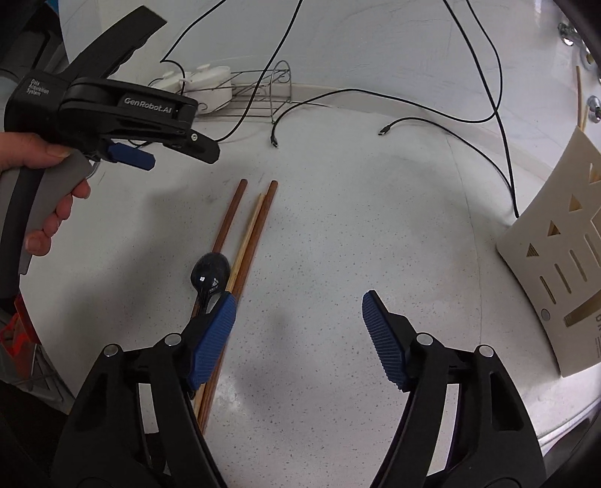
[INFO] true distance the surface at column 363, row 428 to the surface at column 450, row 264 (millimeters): 162
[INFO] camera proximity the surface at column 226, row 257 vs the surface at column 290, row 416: surface at column 290, row 416
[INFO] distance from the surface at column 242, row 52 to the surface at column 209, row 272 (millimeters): 414
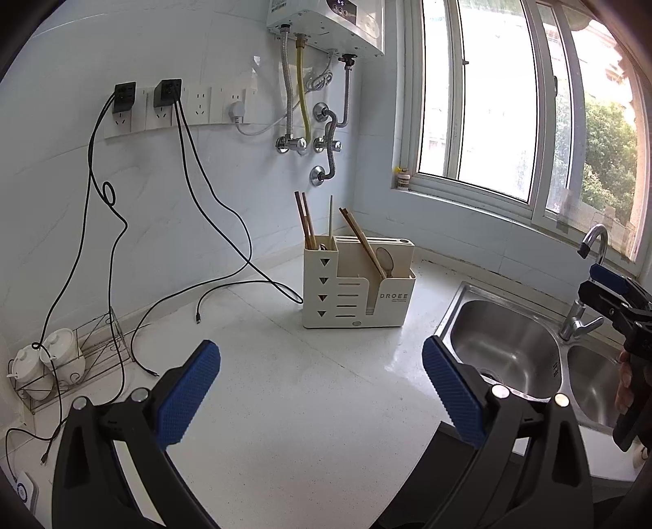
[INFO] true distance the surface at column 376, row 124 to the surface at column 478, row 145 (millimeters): 371
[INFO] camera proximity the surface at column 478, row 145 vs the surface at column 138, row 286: surface at column 138, row 286
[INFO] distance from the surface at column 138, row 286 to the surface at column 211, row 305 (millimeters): 180
